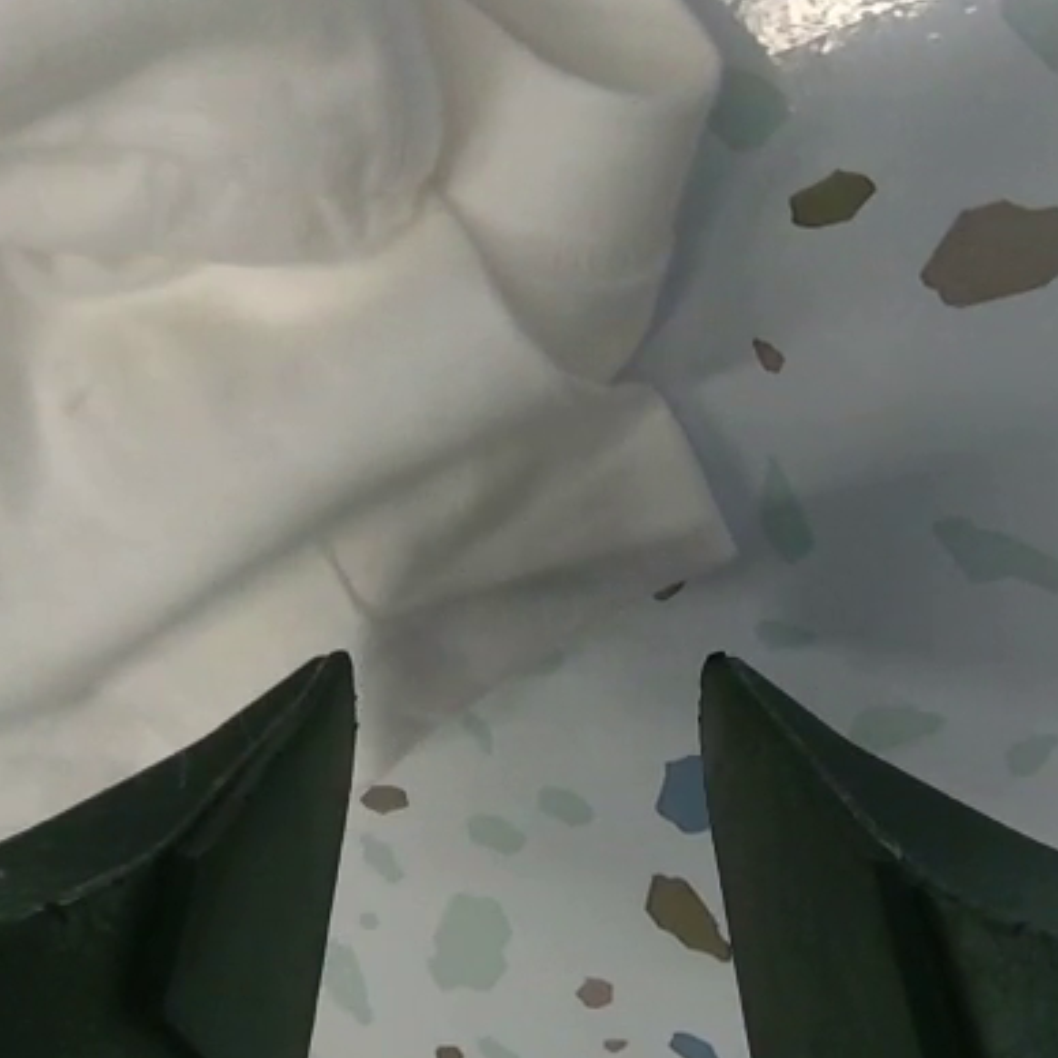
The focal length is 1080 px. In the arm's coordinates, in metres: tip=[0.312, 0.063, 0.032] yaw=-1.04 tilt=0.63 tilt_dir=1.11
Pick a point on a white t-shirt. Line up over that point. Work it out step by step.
White t-shirt: pixel (134, 347)
Where the gripper would land: (571, 628)
Offset right in the picture ≈ -0.057 m
Offset up in the picture ≈ 0.043 m
Picture right, in the arm's axes = (cos(yaw), sin(yaw)) = (cos(-1.04), sin(-1.04)) = (0.506, -0.862)
Picture up, in the arm's axes = (-sin(yaw), cos(yaw)) = (0.862, 0.506)
Move = offset right * picture right + offset up * picture up = -0.057 * (0.506, -0.862) + 0.043 * (0.862, 0.506) = (0.008, 0.071) m
New position = tip + move = (0.312, 0.063) + (0.008, 0.071) = (0.320, 0.134) m
Distance to move = sqrt(0.008^2 + 0.071^2) = 0.071 m
Lined up before moving (within 0.02 m)? 0.071 >= 0.02, so no
